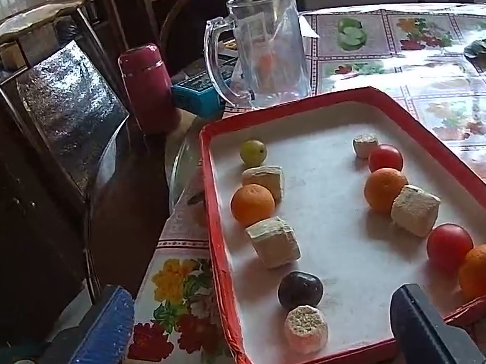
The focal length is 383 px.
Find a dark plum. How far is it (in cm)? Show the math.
Pixel: (300, 289)
Endpoints: (277, 293), (323, 286)
Size in pixels = √((323 − 277)² + (293 − 286)²) = 47 px
Physical size ≈ 2.8 cm
Distance from the camera = focal length × physical size / size in pixels = 383 × 2.8 / 47 = 22.8 cm
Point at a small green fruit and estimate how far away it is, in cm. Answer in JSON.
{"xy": [254, 150], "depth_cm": 37.4}
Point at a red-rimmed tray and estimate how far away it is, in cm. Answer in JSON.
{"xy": [218, 225], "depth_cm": 29.7}
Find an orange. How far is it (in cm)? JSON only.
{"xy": [484, 270], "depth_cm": 19.4}
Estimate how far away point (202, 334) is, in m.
0.242
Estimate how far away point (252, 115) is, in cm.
42.1
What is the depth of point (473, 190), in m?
0.270
